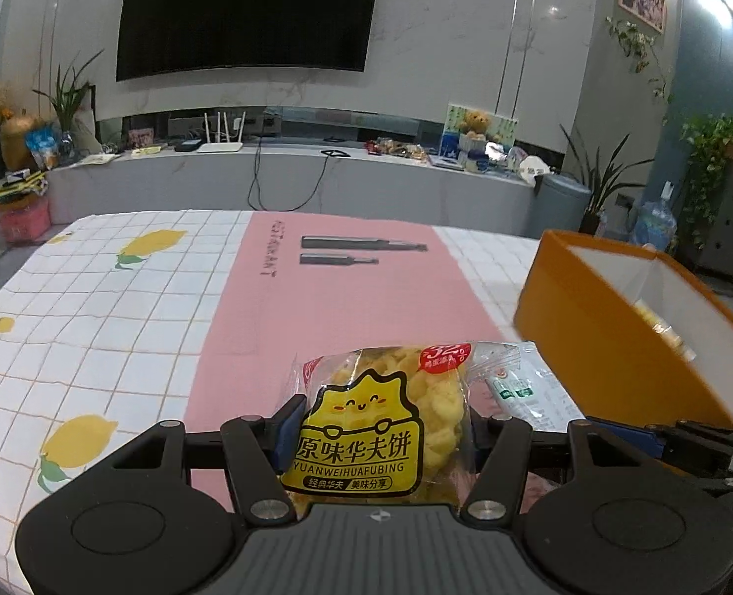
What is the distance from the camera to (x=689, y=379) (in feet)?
0.53

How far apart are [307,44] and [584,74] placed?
143.0 centimetres

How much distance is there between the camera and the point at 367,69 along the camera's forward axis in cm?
145.3

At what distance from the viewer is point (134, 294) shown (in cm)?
35.0

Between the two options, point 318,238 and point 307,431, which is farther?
point 318,238

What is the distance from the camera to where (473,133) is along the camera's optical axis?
153.4 cm

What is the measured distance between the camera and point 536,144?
1.70 metres

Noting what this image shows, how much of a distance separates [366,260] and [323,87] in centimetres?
138.6

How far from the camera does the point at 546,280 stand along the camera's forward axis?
1.062 feet

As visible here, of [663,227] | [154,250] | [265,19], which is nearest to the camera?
[154,250]

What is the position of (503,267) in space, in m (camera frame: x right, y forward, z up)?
(0.193, 0.498, 0.043)

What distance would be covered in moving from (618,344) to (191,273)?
16.92 inches

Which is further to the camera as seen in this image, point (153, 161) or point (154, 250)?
point (153, 161)

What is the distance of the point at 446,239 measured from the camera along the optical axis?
0.56m

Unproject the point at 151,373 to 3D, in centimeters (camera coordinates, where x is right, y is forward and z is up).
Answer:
(-17.8, 26.4, -6.0)

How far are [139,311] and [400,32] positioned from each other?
5.364 feet

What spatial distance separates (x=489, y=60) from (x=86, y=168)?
1957 millimetres

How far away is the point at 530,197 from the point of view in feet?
5.16

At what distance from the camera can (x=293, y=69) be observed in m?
1.42

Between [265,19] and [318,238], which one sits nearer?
[318,238]

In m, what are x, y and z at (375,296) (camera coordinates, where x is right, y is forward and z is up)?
(0.010, 0.396, 0.001)

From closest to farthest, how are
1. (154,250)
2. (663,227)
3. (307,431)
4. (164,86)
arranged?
(307,431) → (154,250) → (164,86) → (663,227)

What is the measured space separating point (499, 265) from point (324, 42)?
4.442 ft
